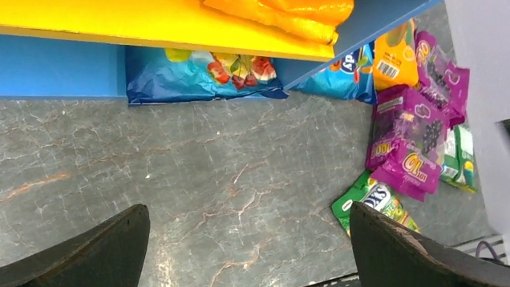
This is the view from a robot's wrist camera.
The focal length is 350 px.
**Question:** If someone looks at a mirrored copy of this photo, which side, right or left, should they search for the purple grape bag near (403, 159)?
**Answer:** left

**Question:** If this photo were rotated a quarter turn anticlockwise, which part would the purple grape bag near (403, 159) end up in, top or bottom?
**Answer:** top

